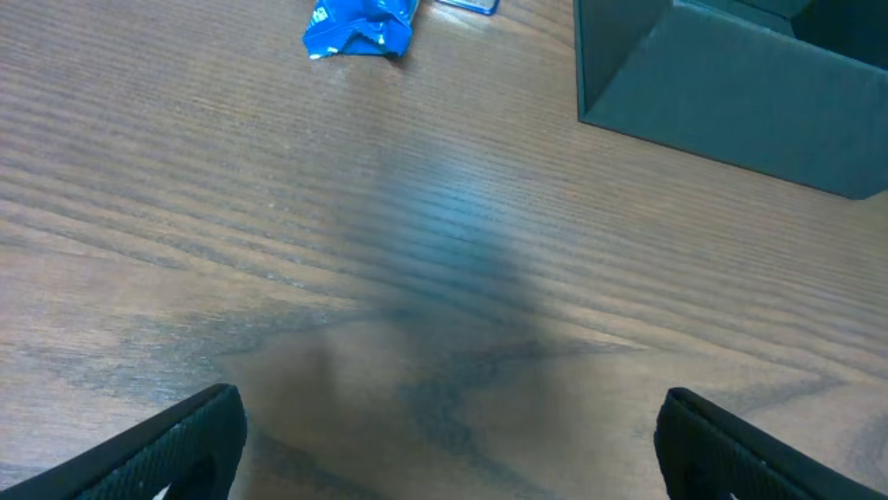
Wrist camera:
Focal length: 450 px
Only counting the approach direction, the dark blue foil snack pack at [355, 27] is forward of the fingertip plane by 0.185 meters.
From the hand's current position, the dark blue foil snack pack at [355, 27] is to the left.
